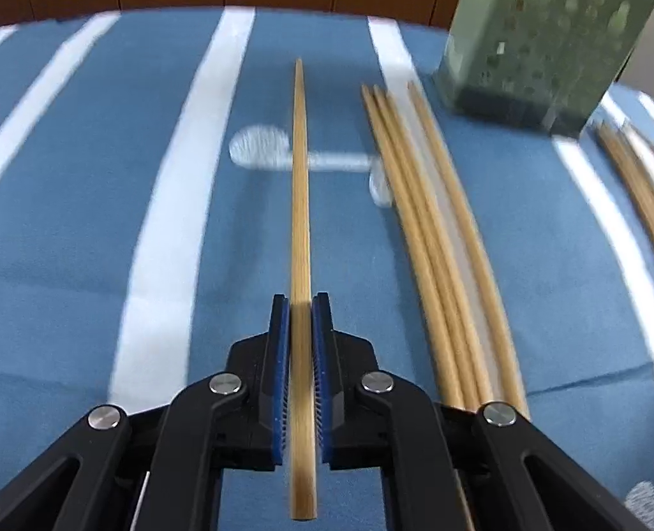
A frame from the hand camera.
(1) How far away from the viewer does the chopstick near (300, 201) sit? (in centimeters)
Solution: roughly 15.2 centimeters
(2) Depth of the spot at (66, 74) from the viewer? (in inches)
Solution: roughly 8.5 inches
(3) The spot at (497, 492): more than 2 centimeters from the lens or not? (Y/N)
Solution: Y
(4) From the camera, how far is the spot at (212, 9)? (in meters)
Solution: roughly 0.288 meters
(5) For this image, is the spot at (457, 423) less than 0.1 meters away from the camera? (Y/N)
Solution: Y
